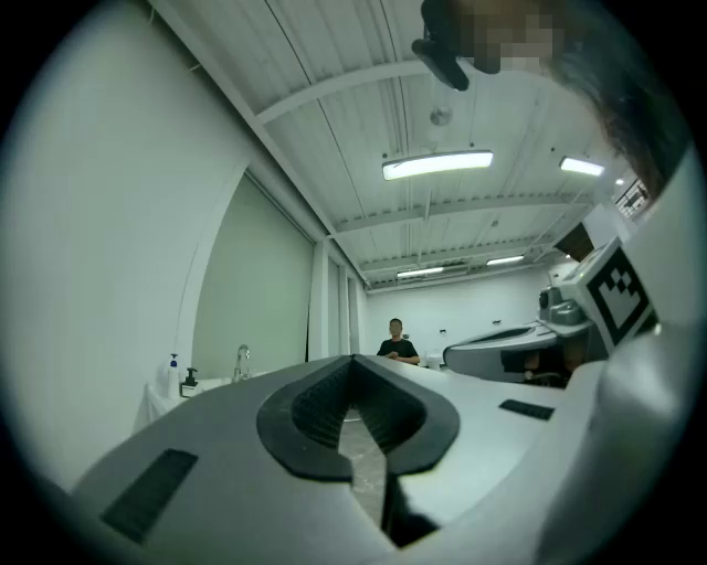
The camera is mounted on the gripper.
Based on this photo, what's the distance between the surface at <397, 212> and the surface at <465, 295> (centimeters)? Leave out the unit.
365.5
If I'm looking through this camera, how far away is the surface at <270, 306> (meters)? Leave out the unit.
1.486
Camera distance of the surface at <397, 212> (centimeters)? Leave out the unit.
239.8
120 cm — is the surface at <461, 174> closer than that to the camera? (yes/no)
no
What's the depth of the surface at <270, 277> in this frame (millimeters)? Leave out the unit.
1540
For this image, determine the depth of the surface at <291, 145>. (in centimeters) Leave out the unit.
136.3
